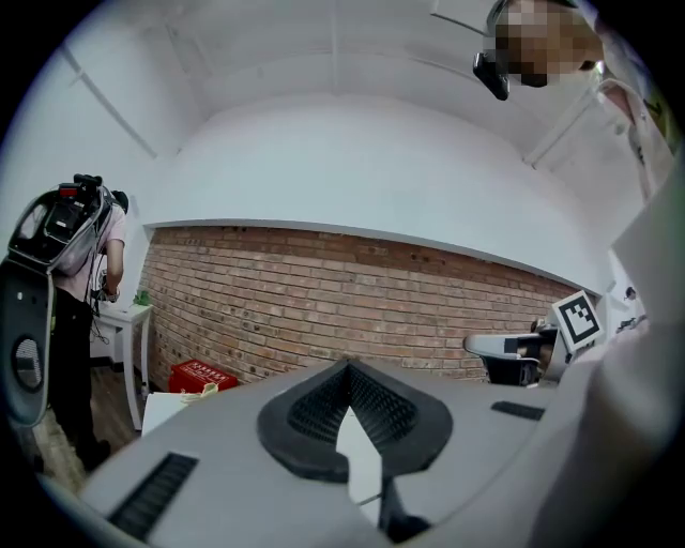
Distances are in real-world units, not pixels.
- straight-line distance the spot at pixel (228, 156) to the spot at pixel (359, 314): 157.4 centimeters
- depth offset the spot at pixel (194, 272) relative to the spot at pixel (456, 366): 17.0 centimeters
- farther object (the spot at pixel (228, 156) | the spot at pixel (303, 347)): the spot at pixel (228, 156)
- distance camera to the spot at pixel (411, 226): 78.9 centimeters
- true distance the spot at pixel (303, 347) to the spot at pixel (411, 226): 84.8 centimeters
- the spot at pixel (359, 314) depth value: 82.8 centimeters
